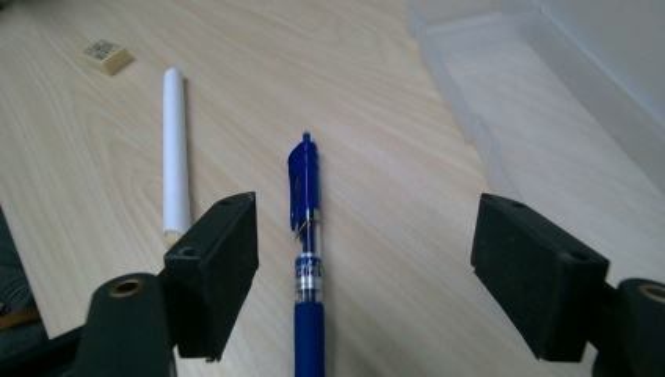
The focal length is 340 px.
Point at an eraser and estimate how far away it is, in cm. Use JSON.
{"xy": [107, 57], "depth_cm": 26.0}
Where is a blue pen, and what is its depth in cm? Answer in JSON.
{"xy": [303, 157], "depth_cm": 17.6}
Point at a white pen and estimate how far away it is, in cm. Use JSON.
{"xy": [176, 181], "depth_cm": 18.1}
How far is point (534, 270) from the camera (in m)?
0.073
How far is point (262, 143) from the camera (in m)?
0.201
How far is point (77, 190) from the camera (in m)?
0.200
